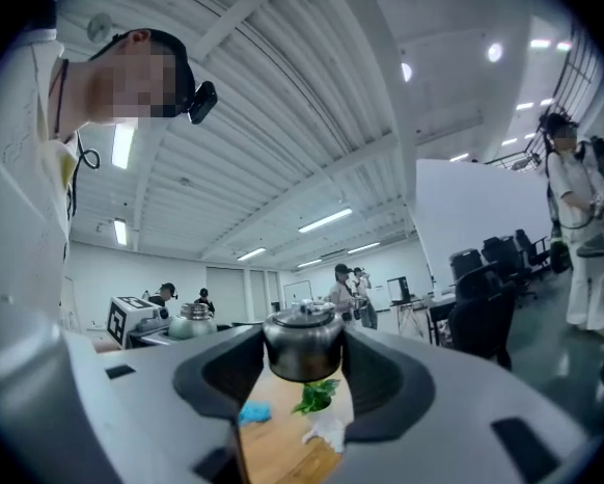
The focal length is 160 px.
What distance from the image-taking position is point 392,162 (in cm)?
213.6

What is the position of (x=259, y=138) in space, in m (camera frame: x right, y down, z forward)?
(-0.495, -1.219, 1.635)

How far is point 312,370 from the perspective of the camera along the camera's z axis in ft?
0.252

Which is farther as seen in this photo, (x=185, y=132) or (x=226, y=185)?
(x=226, y=185)

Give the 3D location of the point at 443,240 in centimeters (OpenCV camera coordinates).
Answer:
(243.3, -4.2, 215.0)

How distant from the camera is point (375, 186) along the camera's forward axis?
2.687 metres

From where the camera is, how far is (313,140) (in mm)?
1763

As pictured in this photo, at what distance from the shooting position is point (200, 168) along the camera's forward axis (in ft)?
6.014

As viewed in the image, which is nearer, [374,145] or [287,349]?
[287,349]

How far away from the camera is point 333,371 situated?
0.271ft

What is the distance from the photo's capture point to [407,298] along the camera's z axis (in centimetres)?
231.9

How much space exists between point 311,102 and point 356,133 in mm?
704

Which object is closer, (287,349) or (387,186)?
(287,349)

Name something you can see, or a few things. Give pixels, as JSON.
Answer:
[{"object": "lid", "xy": [304, 318]}]

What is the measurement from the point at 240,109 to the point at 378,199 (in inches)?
116.24

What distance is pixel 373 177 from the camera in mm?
2452

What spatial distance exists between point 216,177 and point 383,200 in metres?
3.233

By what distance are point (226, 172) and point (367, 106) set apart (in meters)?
1.983
